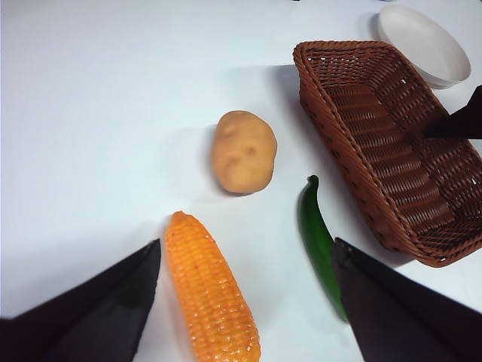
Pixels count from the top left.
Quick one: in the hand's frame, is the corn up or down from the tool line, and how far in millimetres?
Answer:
down by 84
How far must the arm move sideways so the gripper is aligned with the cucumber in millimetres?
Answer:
right by 71
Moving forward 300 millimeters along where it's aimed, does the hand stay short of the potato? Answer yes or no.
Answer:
no
